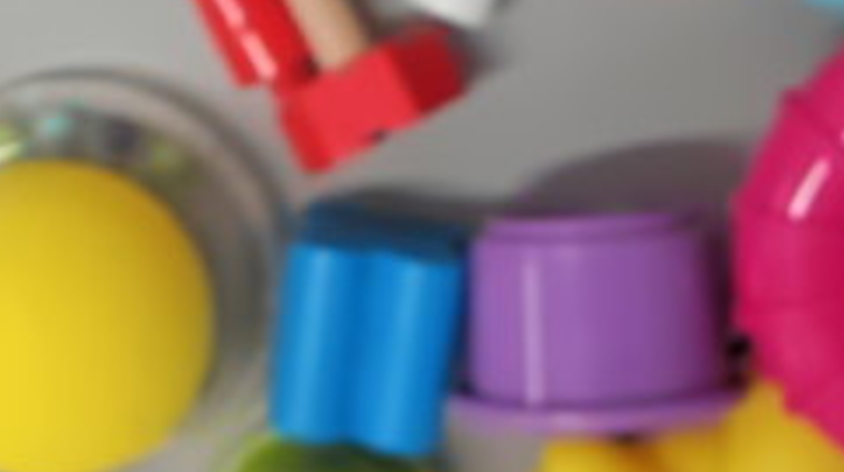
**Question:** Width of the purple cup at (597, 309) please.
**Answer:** 4.9 cm

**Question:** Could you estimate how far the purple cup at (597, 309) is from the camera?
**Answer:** 32.9 cm

